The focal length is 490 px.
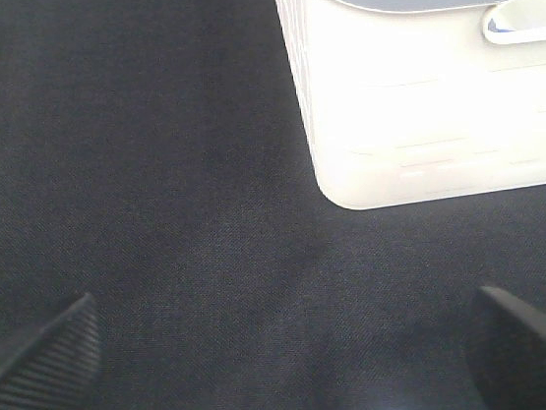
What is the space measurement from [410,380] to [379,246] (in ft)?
0.320

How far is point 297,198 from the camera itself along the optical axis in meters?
0.397

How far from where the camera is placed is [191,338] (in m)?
0.337

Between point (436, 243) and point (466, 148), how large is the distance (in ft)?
0.271

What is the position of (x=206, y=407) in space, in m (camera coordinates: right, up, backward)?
(-0.042, -0.127, -0.312)

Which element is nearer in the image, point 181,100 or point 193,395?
point 193,395

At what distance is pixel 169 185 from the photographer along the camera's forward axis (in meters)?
0.408

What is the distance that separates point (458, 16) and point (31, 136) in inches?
14.68

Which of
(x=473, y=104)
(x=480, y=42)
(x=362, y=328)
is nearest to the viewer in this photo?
(x=480, y=42)

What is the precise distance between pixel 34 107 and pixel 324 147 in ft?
0.977

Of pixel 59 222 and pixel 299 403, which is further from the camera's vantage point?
pixel 59 222

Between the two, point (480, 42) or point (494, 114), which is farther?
point (494, 114)

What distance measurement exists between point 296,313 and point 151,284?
107 millimetres

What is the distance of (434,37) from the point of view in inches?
9.04

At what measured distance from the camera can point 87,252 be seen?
0.376 m

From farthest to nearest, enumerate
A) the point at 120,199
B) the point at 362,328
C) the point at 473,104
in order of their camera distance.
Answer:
the point at 120,199 → the point at 362,328 → the point at 473,104

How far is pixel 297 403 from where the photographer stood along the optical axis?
0.311m

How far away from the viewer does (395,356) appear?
1.065 feet

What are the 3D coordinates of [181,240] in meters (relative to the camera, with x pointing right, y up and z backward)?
(-0.070, -0.027, -0.379)

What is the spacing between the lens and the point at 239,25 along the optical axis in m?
0.521

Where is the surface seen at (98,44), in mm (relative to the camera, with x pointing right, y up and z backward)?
(-179, 165, -510)

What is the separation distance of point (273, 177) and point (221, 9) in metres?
0.236

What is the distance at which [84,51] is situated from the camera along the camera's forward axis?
50.5 centimetres
